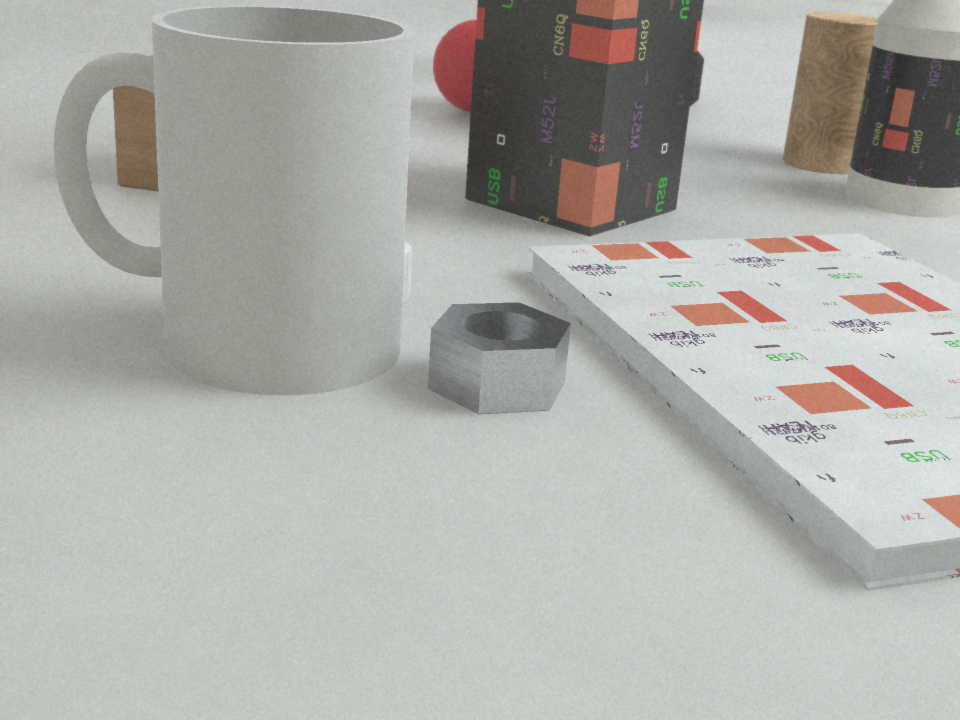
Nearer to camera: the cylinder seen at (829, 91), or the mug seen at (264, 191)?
It's the mug.
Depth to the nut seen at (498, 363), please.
Roughly 13.8 inches.
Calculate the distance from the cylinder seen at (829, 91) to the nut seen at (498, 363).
About 15.2 inches apart.
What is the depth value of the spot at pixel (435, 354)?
Roughly 14.3 inches from the viewpoint.
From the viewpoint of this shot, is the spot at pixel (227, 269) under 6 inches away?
No.
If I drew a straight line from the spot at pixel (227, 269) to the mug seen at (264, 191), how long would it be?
Just about 1.0 inches.
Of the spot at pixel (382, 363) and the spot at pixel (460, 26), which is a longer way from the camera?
the spot at pixel (460, 26)
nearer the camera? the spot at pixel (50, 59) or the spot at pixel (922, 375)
The spot at pixel (922, 375) is nearer.
